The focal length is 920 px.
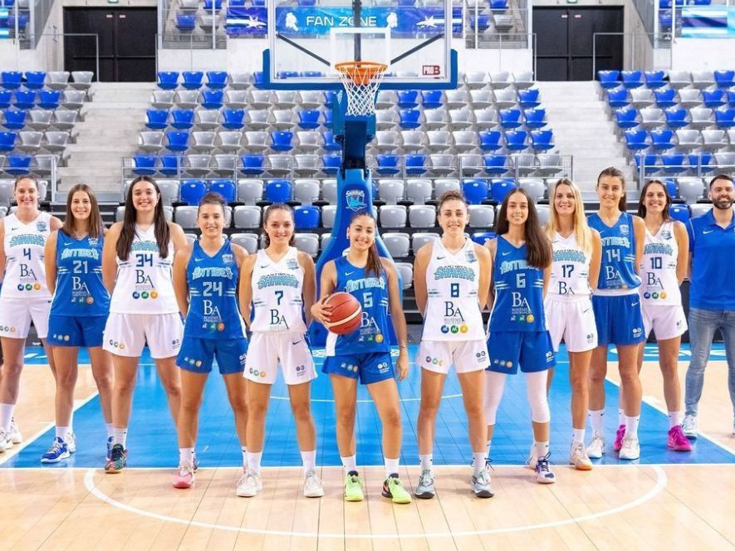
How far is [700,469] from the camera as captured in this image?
5651 millimetres

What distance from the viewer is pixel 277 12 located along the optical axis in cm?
920

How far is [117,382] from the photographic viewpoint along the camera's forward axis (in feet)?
18.0

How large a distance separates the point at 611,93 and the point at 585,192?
3556 mm

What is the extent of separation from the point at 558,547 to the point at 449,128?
42.3ft

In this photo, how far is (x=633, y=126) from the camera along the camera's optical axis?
17342 mm

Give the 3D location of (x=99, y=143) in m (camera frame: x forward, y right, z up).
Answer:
(17.03, -4.97, 2.46)

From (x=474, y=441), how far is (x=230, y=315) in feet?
5.00

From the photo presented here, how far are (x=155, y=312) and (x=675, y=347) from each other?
11.1 ft

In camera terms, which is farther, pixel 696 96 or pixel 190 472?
pixel 696 96

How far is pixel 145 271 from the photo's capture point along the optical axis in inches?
214

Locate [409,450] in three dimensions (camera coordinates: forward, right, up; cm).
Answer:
(613, 28, -116)

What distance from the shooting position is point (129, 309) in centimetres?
540

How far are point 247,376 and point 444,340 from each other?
42.3 inches

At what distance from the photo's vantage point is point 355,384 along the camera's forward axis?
5008mm

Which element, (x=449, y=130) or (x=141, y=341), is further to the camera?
(x=449, y=130)

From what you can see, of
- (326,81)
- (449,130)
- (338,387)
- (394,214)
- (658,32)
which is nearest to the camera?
(338,387)

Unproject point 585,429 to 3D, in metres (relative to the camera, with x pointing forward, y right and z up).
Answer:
(6.39, 1.49, -1.06)

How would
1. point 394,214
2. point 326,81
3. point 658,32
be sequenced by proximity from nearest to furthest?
point 326,81, point 394,214, point 658,32

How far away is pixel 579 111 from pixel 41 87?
415 inches

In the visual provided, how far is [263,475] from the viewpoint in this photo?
5.53 meters

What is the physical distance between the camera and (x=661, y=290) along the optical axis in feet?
20.2

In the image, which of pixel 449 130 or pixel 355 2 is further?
pixel 449 130
